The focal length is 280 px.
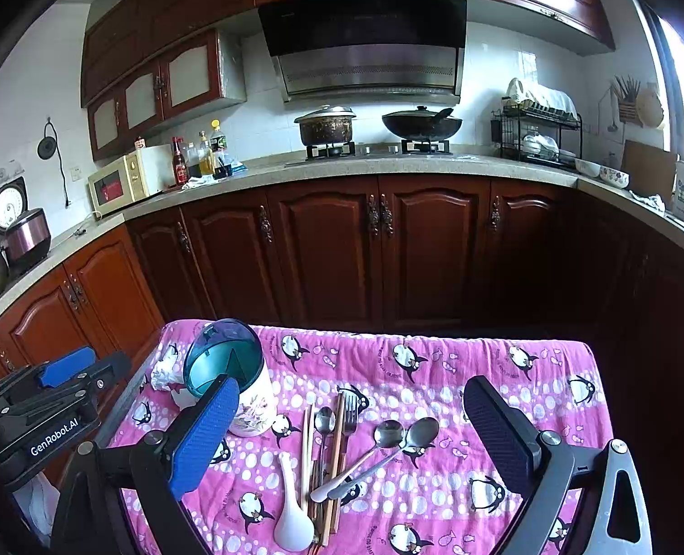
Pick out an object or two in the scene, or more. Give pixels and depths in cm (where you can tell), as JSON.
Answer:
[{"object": "small spoon", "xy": [325, 421], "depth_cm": 36.9}, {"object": "white rice spoon", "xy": [292, 509], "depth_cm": 24.2}, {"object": "fork", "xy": [350, 416], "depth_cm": 37.3}, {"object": "microwave", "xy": [118, 183]}]

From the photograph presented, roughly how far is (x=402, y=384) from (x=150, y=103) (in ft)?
5.533

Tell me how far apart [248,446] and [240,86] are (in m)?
1.565

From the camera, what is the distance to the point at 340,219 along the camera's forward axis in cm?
97.8

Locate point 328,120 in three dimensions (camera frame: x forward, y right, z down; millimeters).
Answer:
(958, -53, -608)

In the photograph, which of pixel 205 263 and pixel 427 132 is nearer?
pixel 427 132

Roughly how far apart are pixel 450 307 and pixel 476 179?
532mm

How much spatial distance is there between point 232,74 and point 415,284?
1.354 m

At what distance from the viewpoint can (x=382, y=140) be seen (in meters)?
1.308

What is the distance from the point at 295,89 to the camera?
3.846 ft

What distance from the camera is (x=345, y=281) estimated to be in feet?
3.604

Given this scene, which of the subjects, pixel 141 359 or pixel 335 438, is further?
pixel 141 359

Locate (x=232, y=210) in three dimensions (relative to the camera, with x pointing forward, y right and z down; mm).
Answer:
(999, -421, -263)

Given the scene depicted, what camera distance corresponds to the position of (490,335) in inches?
44.99

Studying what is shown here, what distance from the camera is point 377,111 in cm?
123.8

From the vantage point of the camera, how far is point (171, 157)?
1351 millimetres

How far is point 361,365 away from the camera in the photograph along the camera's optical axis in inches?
16.71

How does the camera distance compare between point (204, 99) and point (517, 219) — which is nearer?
point (517, 219)
